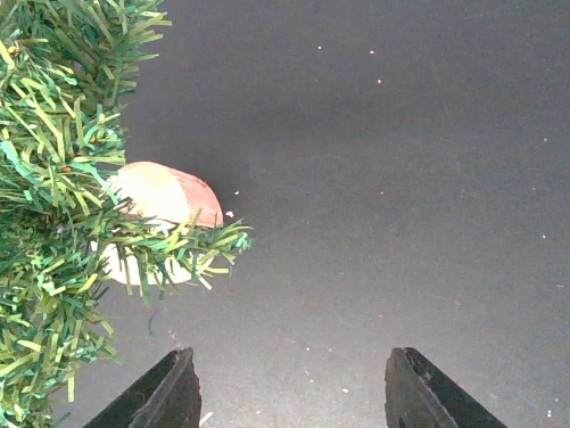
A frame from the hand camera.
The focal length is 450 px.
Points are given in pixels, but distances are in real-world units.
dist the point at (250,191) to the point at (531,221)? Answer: ~20.1 centimeters
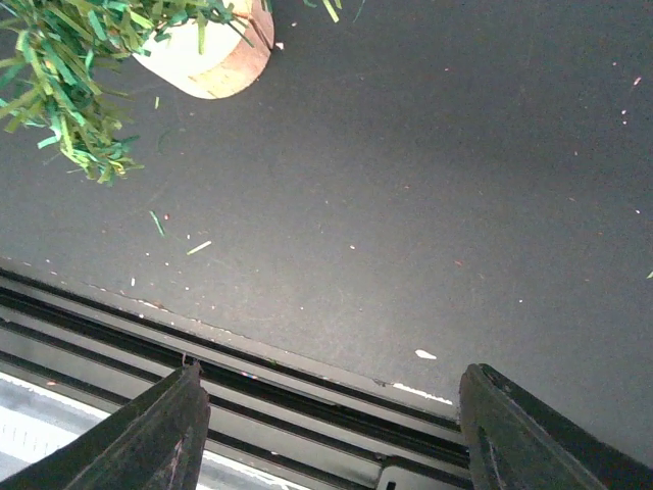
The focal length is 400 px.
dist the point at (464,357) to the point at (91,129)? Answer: ~27.3 centimeters
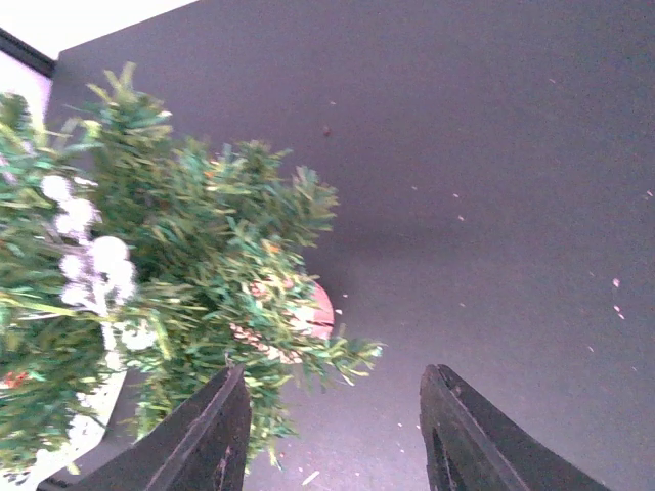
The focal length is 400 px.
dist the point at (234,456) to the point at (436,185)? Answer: ~36.6 centimeters
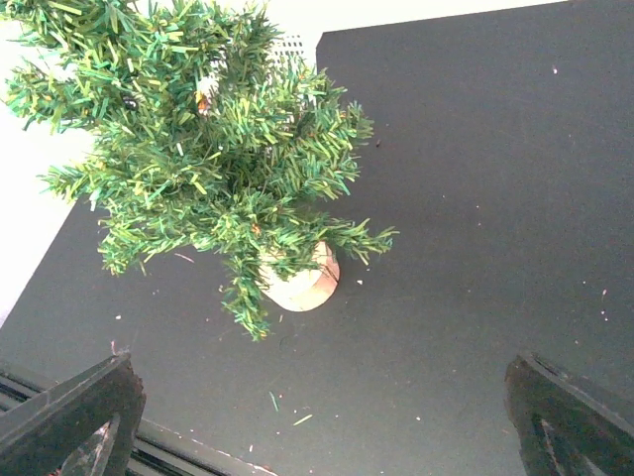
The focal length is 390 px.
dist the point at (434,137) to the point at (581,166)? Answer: ~17.6 centimeters
